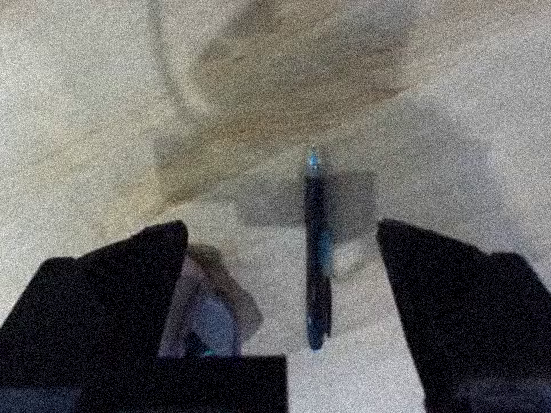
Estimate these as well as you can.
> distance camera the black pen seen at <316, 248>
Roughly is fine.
26 centimeters.
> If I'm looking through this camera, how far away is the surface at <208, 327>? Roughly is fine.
24 centimeters.
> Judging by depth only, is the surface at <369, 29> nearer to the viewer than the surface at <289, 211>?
Yep.
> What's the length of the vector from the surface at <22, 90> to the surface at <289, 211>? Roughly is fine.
17 centimeters.
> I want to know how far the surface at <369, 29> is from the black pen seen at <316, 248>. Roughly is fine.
13 centimeters.
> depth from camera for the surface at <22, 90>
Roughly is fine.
23 centimeters.
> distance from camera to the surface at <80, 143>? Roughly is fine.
25 centimeters.
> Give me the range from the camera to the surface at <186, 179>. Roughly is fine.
25 centimeters.
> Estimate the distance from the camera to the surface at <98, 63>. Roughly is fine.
23 centimeters.
